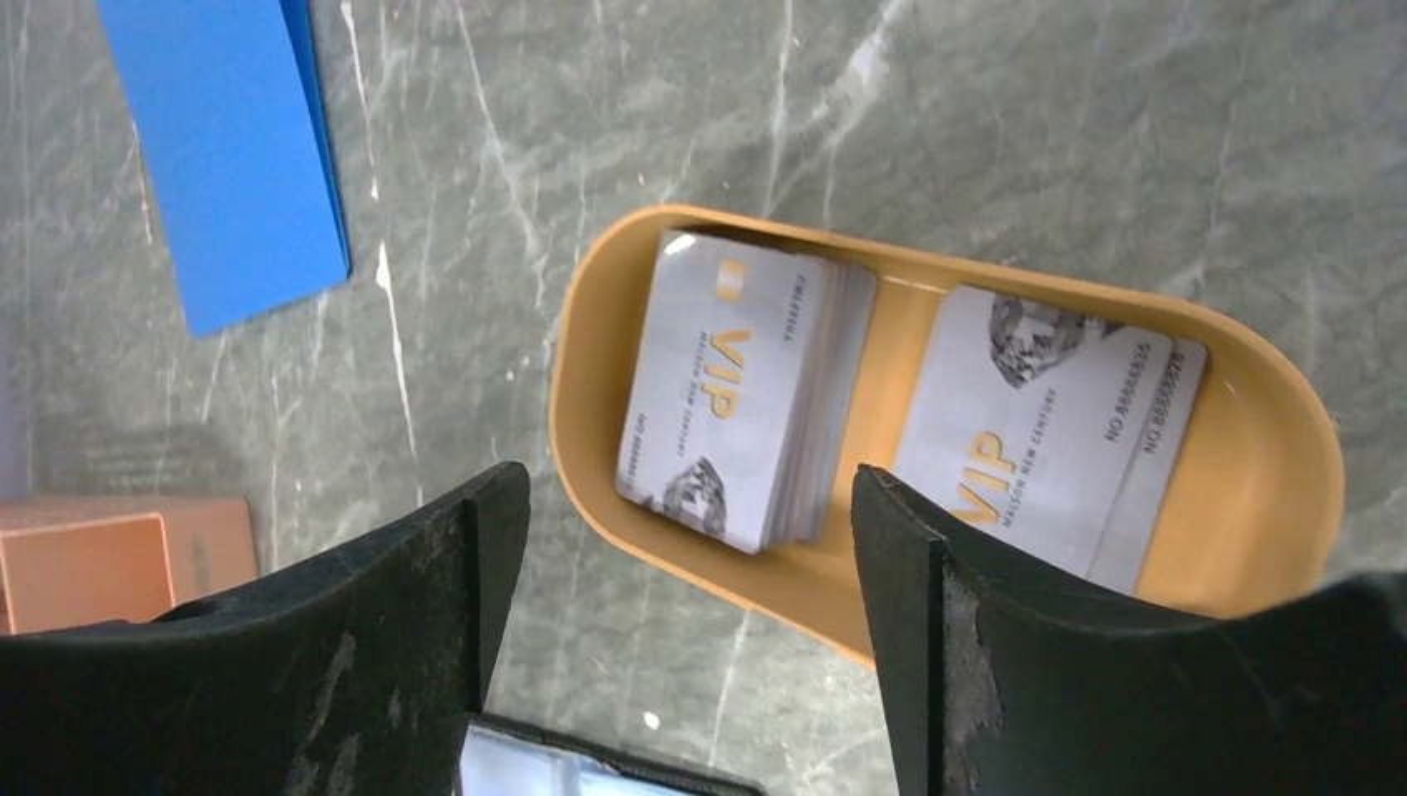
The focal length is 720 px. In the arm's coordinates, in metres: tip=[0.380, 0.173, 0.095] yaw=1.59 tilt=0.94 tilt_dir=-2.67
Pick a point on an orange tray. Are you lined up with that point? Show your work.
Orange tray: pixel (1253, 506)
Going straight down, the gripper lands at: (831, 444)
Error right in the picture ≈ 0.103 m
Error up in the picture ≈ -0.008 m
Picture right, in the arm's axes = (cos(yaw), sin(yaw)) = (cos(1.59), sin(1.59)) = (-0.019, 1.000)
Picture up, in the arm's axes = (-sin(yaw), cos(yaw)) = (-1.000, -0.019)
Move = error right * picture right + error up * picture up = 0.103 * (-0.019, 1.000) + (-0.008) * (-1.000, -0.019) = (0.006, 0.103) m
Target = tip + move = (0.380, 0.173) + (0.006, 0.103) = (0.386, 0.276) m
Distance to move = sqrt(0.006^2 + 0.103^2) = 0.103 m
Lined up (within 0.02 m)? 0.103 >= 0.02, so no
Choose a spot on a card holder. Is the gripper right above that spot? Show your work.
Card holder: pixel (213, 57)
Going straight down, the gripper lands at: (831, 444)
Error right in the picture ≈ -0.333 m
Error up in the picture ≈ 0.178 m
Picture right, in the arm's axes = (cos(yaw), sin(yaw)) = (cos(1.59), sin(1.59)) = (-0.019, 1.000)
Picture up, in the arm's axes = (-sin(yaw), cos(yaw)) = (-1.000, -0.019)
Move = error right * picture right + error up * picture up = -0.333 * (-0.019, 1.000) + 0.178 * (-1.000, -0.019) = (-0.172, -0.336) m
Target = tip + move = (0.380, 0.173) + (-0.172, -0.336) = (0.208, -0.163) m
Distance to move = sqrt((-0.172)^2 + (-0.336)^2) = 0.377 m
Lined up (within 0.02 m)? 0.377 >= 0.02, so no
